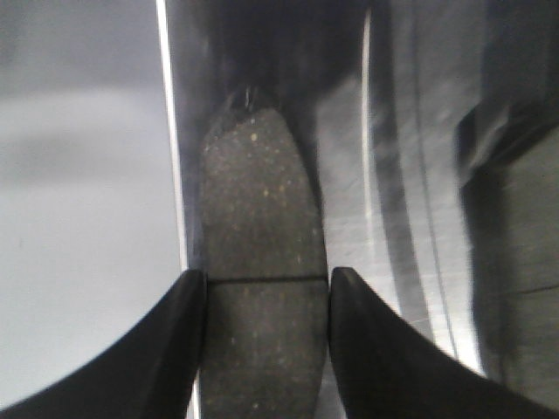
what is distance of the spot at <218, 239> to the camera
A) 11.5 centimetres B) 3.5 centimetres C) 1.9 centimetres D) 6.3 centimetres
A)
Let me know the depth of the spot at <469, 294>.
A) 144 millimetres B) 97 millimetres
A)
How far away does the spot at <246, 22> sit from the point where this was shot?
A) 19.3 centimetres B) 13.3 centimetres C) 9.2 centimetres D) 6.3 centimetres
B)
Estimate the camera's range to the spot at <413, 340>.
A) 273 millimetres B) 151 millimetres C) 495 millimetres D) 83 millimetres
D)
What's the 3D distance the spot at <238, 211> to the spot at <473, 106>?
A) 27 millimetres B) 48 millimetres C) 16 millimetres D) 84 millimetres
D)
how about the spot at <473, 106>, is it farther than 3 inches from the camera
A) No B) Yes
B)
